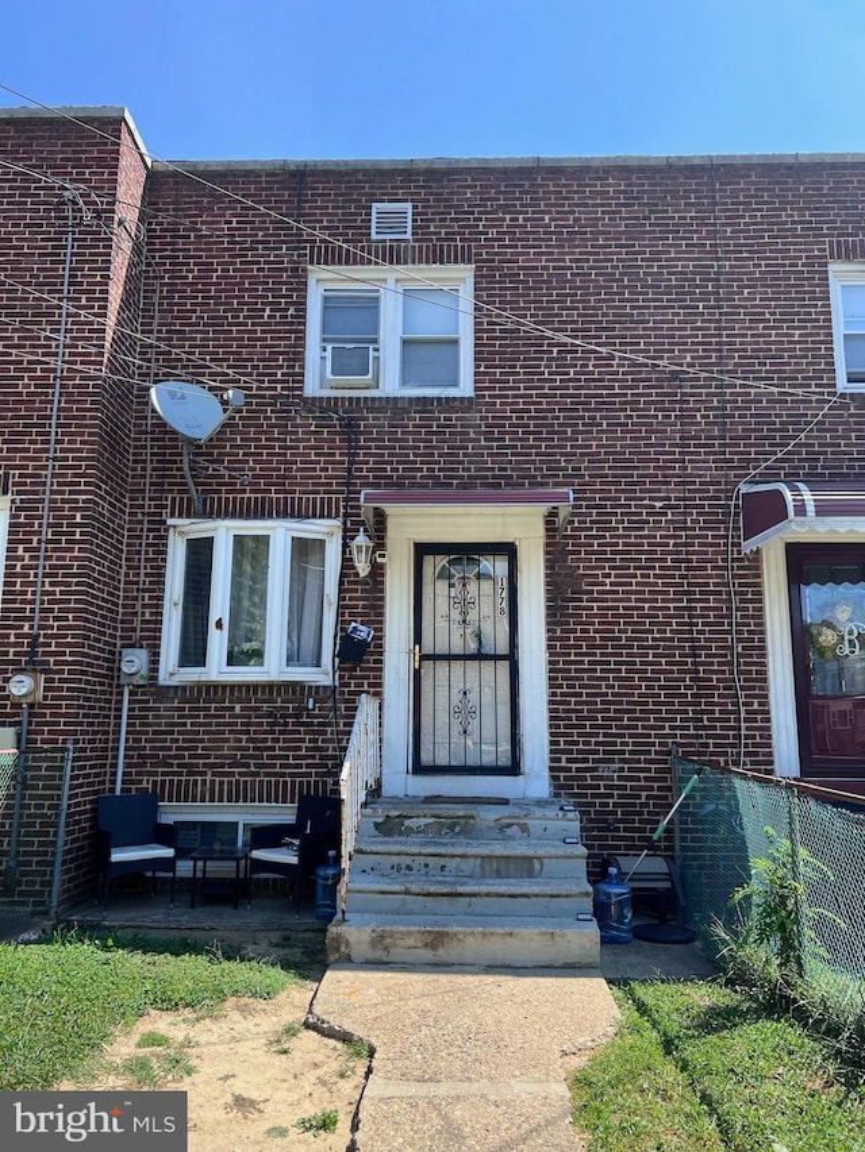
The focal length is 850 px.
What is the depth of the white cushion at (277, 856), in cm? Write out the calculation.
Edges: (249, 852), (299, 858)
Physical size ≈ 38.7 cm
Size in pixels = √((299 − 249)² + (858 − 852)²) = 50 px
Depth = focal length × physical size / size in pixels = 850 × 38.7 / 50 = 657.9 cm
